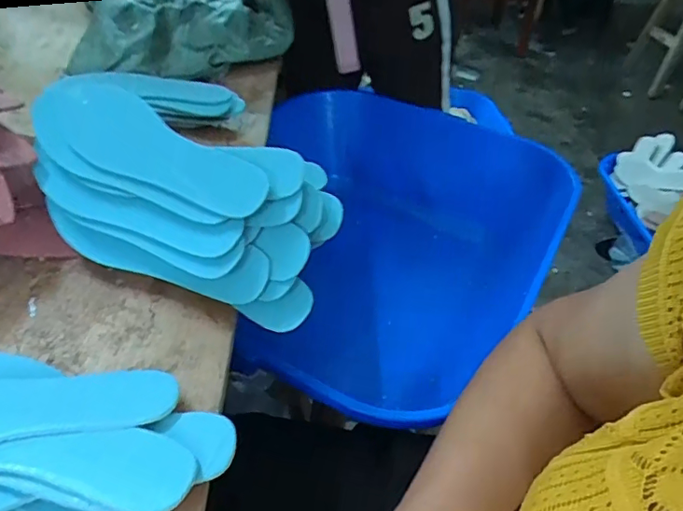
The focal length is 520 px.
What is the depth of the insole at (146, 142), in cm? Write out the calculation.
Edges: (32, 111), (267, 179)
Physical size ≈ 21.3 cm
Size in pixels = sqrt((267 - 32)^2 + (179 - 111)^2) = 245 px
Distance from the camera = focal length * physical size / size in pixels = 520 * 21.3 / 245 = 45.2 cm
